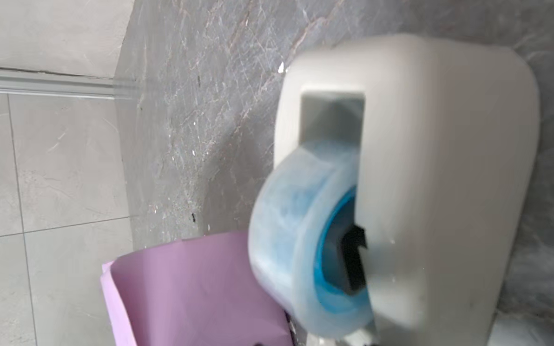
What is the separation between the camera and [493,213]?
0.234ft

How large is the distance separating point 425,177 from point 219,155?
0.719 feet

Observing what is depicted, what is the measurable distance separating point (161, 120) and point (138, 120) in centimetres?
14.4

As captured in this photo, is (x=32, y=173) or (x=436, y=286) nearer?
(x=436, y=286)

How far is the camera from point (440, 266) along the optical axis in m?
0.065

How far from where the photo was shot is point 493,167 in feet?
0.219

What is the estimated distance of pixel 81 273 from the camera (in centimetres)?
72.5

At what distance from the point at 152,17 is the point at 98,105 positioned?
0.472 meters

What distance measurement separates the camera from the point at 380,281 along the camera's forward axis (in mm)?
68

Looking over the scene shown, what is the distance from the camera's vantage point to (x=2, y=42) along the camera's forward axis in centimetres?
59.9

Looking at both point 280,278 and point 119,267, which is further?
point 119,267

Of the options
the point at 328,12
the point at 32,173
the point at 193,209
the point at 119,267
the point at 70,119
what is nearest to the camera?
the point at 328,12

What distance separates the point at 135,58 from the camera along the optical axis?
49.1cm

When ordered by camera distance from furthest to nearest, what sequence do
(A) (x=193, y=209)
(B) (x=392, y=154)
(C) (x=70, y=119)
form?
(C) (x=70, y=119), (A) (x=193, y=209), (B) (x=392, y=154)

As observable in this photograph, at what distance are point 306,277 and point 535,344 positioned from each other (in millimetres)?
73

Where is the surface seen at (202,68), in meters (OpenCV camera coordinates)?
(-0.061, -0.082, 0.276)

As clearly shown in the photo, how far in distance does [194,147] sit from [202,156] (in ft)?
0.071

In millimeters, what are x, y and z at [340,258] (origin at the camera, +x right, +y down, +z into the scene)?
(15, 19, 70)

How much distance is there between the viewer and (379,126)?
61 millimetres

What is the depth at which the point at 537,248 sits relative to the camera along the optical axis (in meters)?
0.077

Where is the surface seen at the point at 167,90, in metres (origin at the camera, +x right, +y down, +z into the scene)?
(-0.120, -0.086, 0.372)

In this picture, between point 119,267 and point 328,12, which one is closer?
point 328,12

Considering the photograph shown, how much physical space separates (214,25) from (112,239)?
0.653 m
